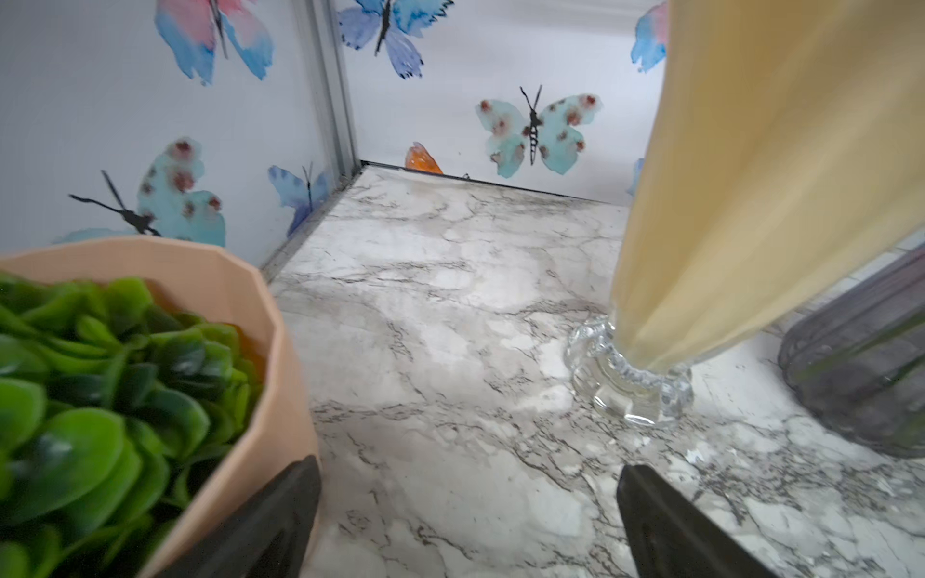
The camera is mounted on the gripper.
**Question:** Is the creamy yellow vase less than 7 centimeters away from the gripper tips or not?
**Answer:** No

